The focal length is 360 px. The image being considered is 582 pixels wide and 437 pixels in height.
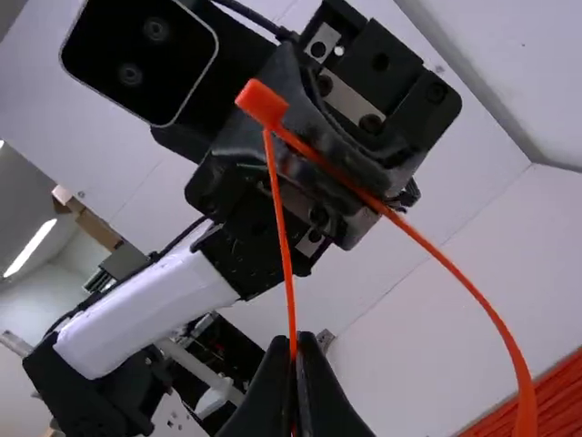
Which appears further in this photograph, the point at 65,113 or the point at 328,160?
the point at 65,113

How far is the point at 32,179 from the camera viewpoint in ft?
11.434

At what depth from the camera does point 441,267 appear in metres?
0.782

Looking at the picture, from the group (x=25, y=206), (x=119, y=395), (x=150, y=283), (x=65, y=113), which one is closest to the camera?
(x=150, y=283)

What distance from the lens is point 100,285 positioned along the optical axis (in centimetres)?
558.6

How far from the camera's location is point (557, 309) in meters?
0.512

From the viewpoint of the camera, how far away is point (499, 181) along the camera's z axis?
79.9 cm

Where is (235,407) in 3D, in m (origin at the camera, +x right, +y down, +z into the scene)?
(-0.188, 0.617, 1.185)

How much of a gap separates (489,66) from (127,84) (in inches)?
29.22

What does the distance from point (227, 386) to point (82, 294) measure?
5049 millimetres

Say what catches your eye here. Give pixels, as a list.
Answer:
- cable tie (280,208)

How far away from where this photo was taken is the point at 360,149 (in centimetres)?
7.0

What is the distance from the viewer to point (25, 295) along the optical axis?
190.87 inches

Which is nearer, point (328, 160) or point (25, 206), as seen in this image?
point (328, 160)

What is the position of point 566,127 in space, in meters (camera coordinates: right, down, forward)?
(0.488, -0.170, 0.627)

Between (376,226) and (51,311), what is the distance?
5.512 metres

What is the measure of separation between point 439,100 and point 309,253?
0.269 ft

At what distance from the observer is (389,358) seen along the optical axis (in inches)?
27.92
